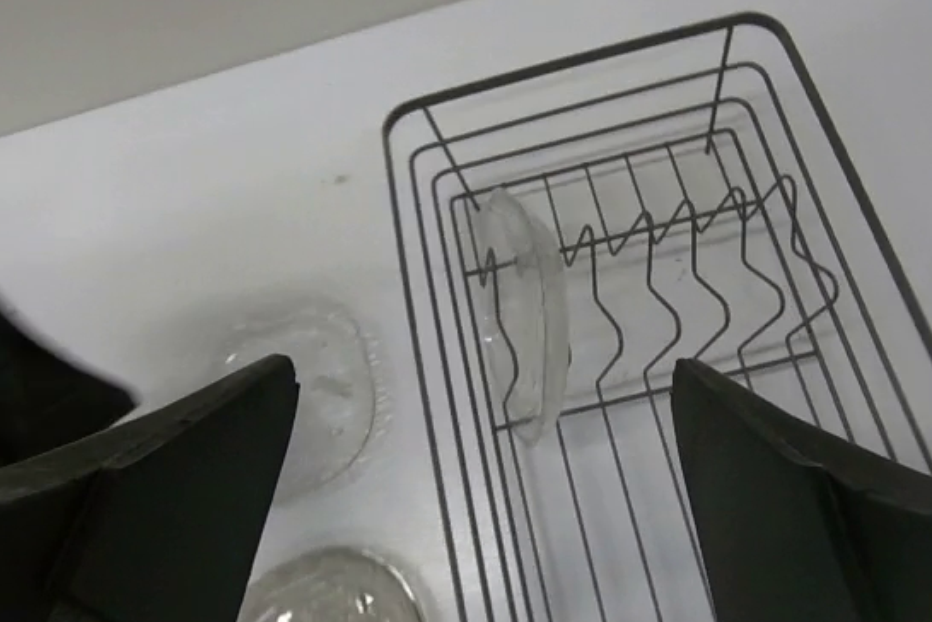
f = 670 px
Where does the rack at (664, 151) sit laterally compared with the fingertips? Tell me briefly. Taken left-right from the claw, the rack at (664, 151) is located 0.121m right.
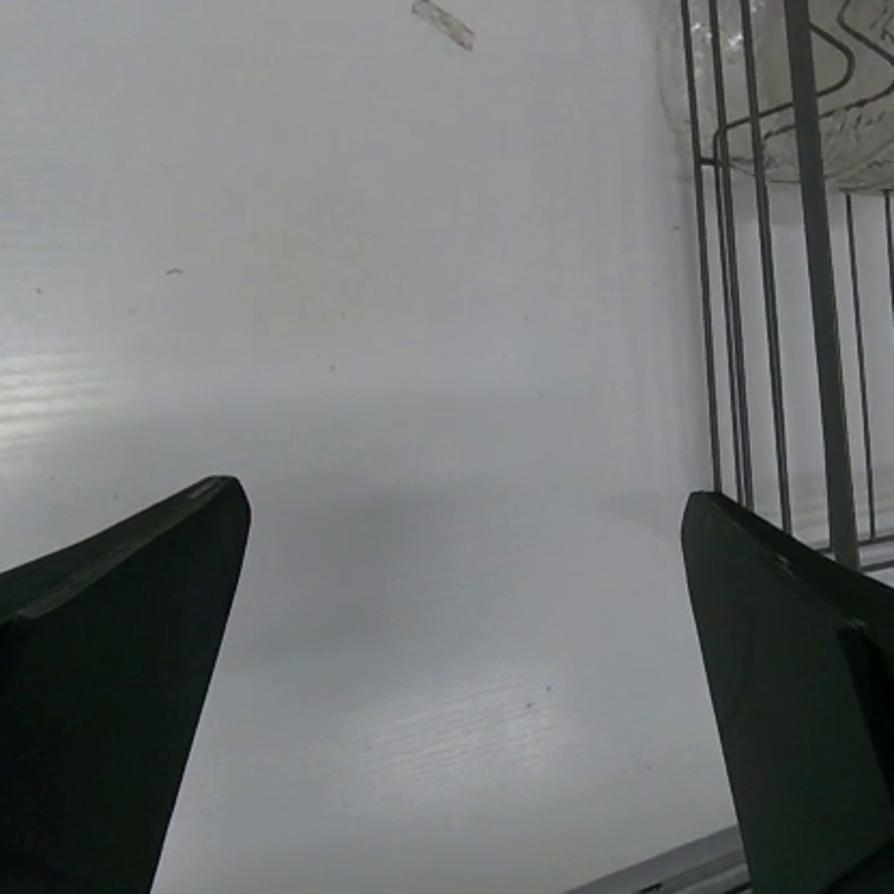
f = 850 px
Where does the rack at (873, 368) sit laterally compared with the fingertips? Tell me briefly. Taken left-right from the claw, the rack at (873, 368) is located 0.215m right.
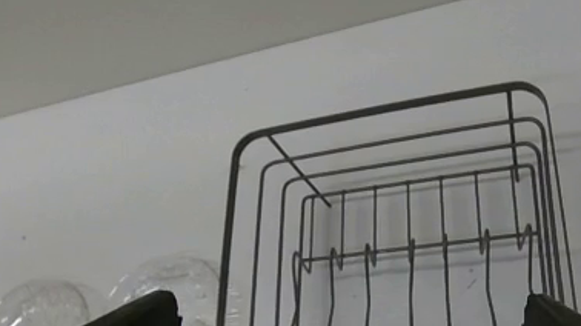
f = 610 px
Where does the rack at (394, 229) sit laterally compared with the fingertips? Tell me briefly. Taken left-right from the claw, the rack at (394, 229) is located 0.024m right.
